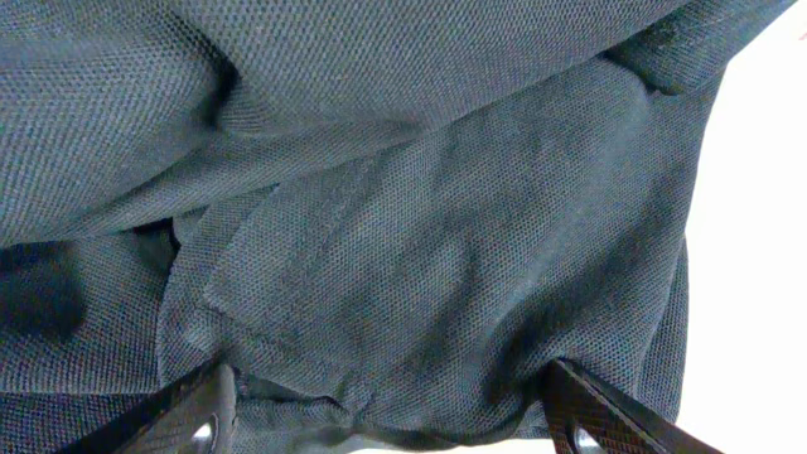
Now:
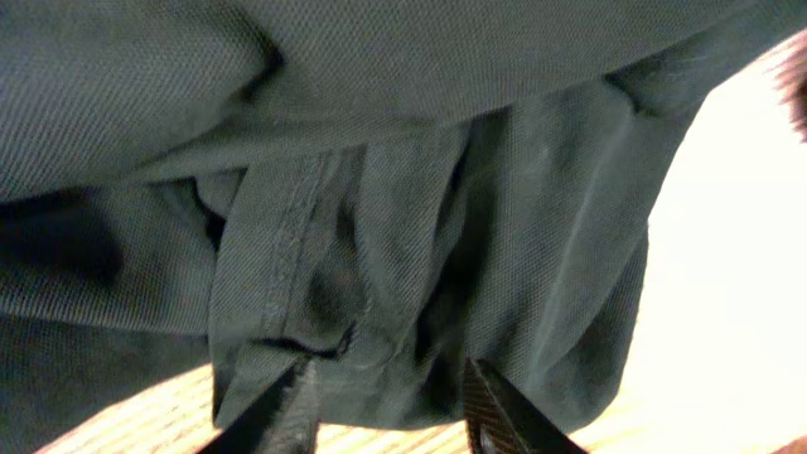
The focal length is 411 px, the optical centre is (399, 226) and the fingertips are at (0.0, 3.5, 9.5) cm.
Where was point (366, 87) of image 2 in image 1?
[330, 89]
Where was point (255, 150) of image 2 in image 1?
[230, 182]
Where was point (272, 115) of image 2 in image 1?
[243, 137]
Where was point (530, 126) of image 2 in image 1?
[526, 119]
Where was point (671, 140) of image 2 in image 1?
[696, 118]
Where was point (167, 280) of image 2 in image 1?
[137, 335]
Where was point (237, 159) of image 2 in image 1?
[212, 196]
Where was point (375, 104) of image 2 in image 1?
[346, 109]
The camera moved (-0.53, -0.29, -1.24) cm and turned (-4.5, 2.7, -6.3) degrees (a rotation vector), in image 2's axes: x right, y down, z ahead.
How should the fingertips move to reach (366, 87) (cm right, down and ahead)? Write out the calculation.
Same point in image 1: (330, 89)
Lens distortion: small
Without the rotation = (330, 89) rotated by (4.5, -2.7, 6.3) degrees = (325, 43)
Shift in y = 43 − 87 = -44 px
Pixels from centre = 43 − 226 = -183 px
Depth = (focal length × move down − pixels from centre × move ahead) ÷ shift = (411 × (-0.29) − (-183) × (-1.24)) ÷ (-44) = (-119.19 − 226.92) ÷ (-44) = -346.11 ÷ (-44) = 7.9 cm
Right of the camera = (x − centre x) × depth ÷ focal length = (366 − 399) × 7.9 ÷ 411 = -0.6 cm
Down from the camera = (y − centre y) × depth ÷ focal length = (87 − 226) × 7.9 ÷ 411 = -2.7 cm
From the fingertips = (right, down, depth) − fingertips = (-0.6, -2.7, 7.9) − (0.0, 3.5, 9.5) = (-0.6, -6.2, -1.6) cm
Between the fingers? no
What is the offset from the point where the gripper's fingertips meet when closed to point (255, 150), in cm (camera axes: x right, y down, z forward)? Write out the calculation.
Same point in image 1: (230, 182)
Lens distortion: small
Without the rotation = (230, 182) rotated by (4.5, -2.7, 6.3) degrees = (212, 128)
Shift in x = 212 − 255 = -43 px
Pixels from centre = 212 − 399 = -187 px
Depth = (focal length × move right − pixels from centre × move ahead) ÷ shift = (411 × (-0.53) − (-187) × (-1.24)) ÷ (-43) = (-217.83 − 231.88) ÷ (-43) = -449.71 ÷ (-43) = 10.5 cm
Right of the camera = (x − centre x) × depth ÷ focal length = (255 − 399) × 10.5 ÷ 411 = -3.7 cm
Down from the camera = (y − centre y) × depth ÷ focal length = (150 − 226) × 10.5 ÷ 411 = -1.9 cm
From the fingertips = (right, down, depth) − fingertips = (-3.7, -1.9, 10.5) − (0.0, 3.5, 9.5) = (-3.7, -5.4, 1.0) cm
Between the fingers? no
